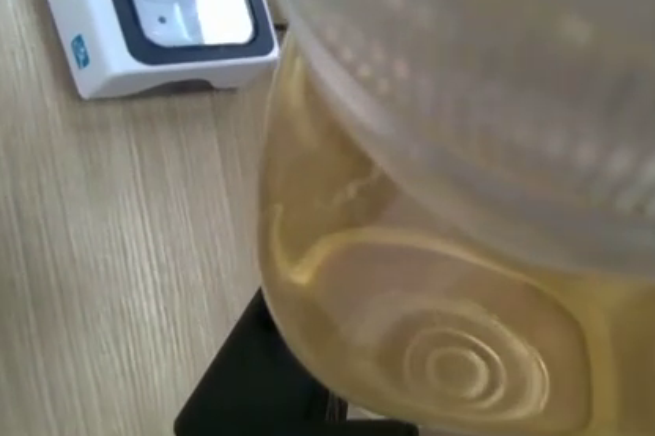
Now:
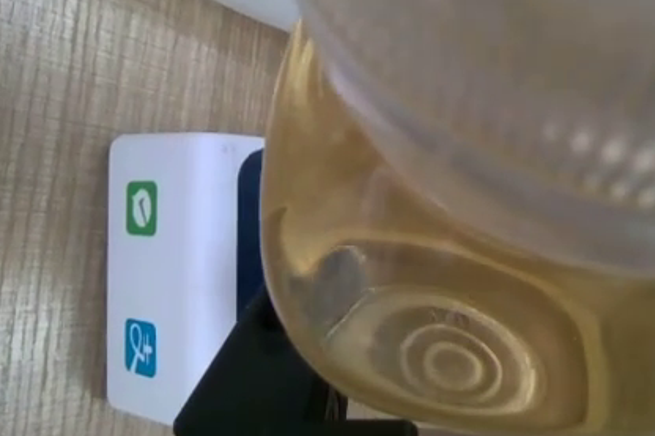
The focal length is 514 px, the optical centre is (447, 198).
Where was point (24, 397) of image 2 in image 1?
[30, 87]
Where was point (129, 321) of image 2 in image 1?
[70, 40]
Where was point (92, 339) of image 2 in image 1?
[59, 63]
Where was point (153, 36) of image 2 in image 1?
out of view
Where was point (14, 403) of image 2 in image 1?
[26, 89]
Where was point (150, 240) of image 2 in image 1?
out of view
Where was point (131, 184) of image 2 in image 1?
out of view
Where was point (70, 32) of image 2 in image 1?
out of view
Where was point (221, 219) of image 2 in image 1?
out of view
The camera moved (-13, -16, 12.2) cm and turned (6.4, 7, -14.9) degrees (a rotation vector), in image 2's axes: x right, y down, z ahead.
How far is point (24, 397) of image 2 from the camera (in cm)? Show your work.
Match in image 1: (30, 87)
Lens distortion: too large to triangulate
Estimated depth: about 15.5 cm
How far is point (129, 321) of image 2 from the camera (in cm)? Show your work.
Match in image 1: (70, 40)
Lens distortion: small
Without the rotation = (70, 40) rotated by (-6.4, -7, 14.9) degrees = (34, -16)
Parallax in y = -16 - 321 = -337 px
Pixels from centre = -16 - 198 = -214 px
Depth = (focal length * move down - pixels from centre * move ahead) / parallax = (514 * (-16) - (-214) * 12.2) / (-337) = (-8224 - (-2610.8)) / (-337) = -5613.2 / (-337) = 16.7 cm
